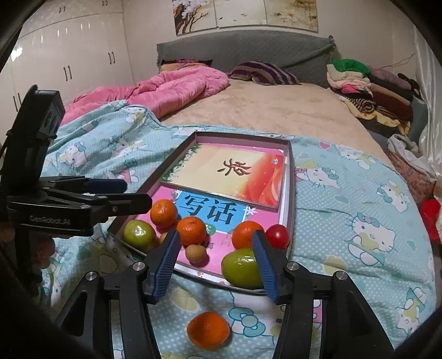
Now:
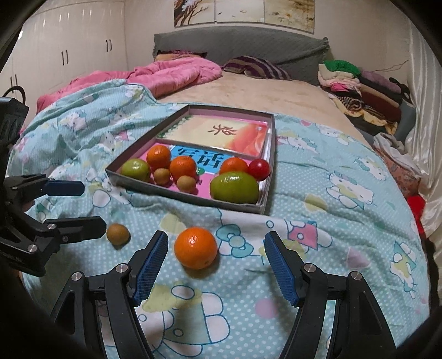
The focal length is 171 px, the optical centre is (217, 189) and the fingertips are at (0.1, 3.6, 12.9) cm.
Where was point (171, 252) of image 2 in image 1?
[185, 328]
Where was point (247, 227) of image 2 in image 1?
[260, 310]
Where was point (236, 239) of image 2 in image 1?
[248, 318]
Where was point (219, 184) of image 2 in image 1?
[232, 267]
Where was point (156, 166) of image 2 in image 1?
[162, 225]
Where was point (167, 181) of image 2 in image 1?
[175, 244]
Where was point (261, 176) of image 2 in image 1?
[280, 247]
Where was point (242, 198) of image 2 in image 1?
[256, 283]
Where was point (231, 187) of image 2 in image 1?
[244, 272]
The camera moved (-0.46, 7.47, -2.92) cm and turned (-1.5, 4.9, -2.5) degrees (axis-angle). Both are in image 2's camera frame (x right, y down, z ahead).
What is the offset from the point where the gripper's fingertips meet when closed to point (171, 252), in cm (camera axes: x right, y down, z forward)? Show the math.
Match in image 1: (185, 328)
Lens distortion: too large to triangulate
Depth by eye ≈ 16.0 cm
Right of the camera ≈ -4.6 cm
Down from the camera ≈ 6.4 cm
From the fingertips = (right, down, depth) − fingertips = (-4.6, 6.4, 16.0) − (0.1, 3.6, 12.9) = (-4.7, 2.8, 3.1) cm
Would closing now pinch that exact spot? no
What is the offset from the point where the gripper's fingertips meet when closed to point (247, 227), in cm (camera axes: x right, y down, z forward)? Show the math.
Match in image 1: (260, 310)
Lens distortion: too large to triangulate
Depth by eye ≈ 16.2 cm
Right of the camera = (x − centre x) × depth / focal length = (247 − 217) × 16.2 / 171 = 2.8 cm
Down from the camera = (y − centre y) × depth / focal length = (227 − 189) × 16.2 / 171 = 3.6 cm
From the fingertips = (right, down, depth) − fingertips = (2.8, 3.6, 16.2) − (0.1, 3.6, 12.9) = (2.7, 0.0, 3.3) cm
Would closing now pinch that exact spot? no
